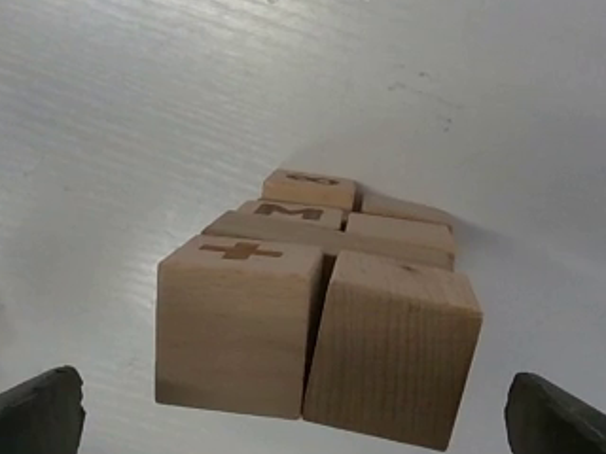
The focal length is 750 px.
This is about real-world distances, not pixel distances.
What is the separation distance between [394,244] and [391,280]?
3.5cm

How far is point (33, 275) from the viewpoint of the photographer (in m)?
0.287

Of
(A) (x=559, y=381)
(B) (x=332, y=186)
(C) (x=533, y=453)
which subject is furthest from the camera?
(A) (x=559, y=381)

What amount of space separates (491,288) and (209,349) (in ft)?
0.510

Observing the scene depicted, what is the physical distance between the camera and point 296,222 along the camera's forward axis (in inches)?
7.59

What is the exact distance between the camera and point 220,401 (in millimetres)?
145

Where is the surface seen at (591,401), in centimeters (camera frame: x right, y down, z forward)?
(11.0, 6.7, 27.6)

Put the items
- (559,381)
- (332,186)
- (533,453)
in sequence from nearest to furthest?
(533,453)
(332,186)
(559,381)

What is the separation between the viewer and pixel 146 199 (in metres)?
0.277

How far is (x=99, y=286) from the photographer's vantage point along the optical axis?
0.936 feet

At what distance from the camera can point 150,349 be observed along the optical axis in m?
0.289

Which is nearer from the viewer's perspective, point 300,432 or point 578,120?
point 578,120

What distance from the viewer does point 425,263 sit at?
0.165 metres

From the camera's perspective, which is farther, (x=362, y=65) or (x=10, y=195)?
(x=10, y=195)

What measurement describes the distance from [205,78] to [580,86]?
128 millimetres

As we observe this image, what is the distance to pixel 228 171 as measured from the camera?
27.2 centimetres

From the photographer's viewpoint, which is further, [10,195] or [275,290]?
[10,195]

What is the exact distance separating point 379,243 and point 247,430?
5.54 inches

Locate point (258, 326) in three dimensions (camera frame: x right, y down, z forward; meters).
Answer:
(-0.008, 0.019, 0.140)

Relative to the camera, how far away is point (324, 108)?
264mm

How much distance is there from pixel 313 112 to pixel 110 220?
0.085m

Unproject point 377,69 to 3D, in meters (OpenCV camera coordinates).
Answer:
(0.026, -0.053, 0.260)

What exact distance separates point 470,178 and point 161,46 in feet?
0.384
